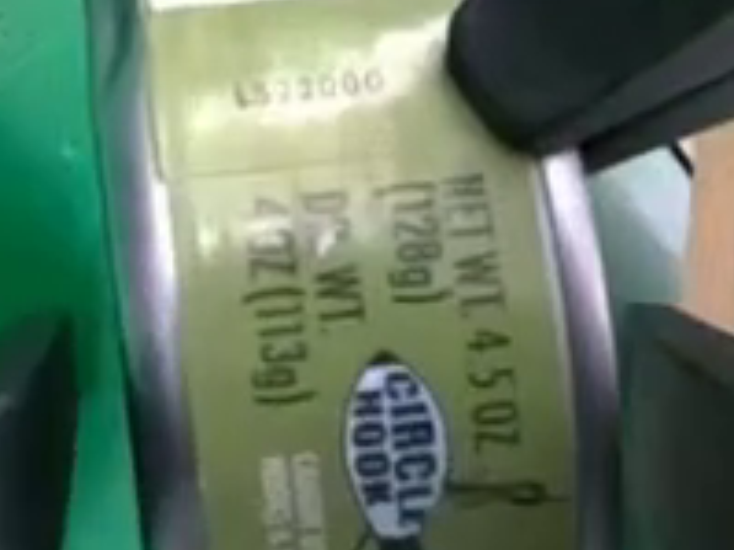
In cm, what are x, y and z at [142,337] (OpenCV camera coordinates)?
(-1.7, 0.5, 9.0)

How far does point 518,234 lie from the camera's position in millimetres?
95

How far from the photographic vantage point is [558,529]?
9.6cm

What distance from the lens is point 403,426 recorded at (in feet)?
0.305

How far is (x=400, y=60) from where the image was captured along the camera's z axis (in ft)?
0.319

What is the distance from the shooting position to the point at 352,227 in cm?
9.3

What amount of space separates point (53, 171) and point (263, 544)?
0.080m

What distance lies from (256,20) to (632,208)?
21.1cm

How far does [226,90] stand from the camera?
94 mm

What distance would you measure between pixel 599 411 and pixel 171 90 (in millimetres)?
41

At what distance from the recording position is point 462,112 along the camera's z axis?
0.317 feet

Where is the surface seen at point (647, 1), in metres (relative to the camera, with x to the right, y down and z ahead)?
(0.019, -0.019, 0.085)

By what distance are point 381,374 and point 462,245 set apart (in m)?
0.012

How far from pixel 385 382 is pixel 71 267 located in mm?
77

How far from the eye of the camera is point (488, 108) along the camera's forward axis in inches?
3.74

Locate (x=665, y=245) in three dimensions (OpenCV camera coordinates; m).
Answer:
(0.071, -0.008, 0.304)

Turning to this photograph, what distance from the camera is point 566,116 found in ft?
0.296
